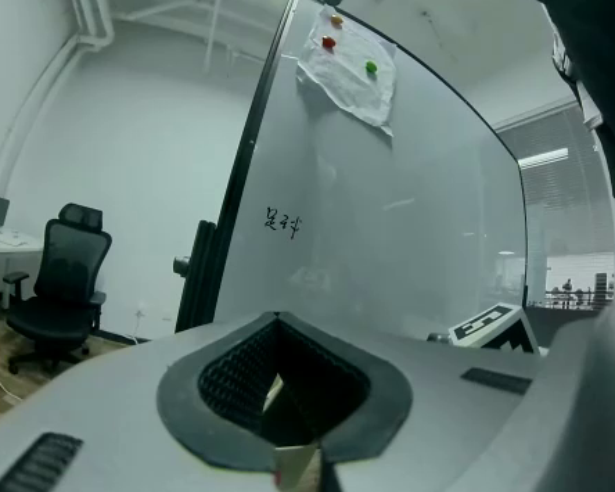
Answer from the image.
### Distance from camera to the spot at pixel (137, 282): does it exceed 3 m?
No.

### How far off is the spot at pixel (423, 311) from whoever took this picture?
I'd estimate 0.38 m.

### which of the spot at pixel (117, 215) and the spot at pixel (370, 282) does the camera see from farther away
The spot at pixel (117, 215), it's more distant.

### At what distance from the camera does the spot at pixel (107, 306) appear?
Its depth is about 1.31 m.

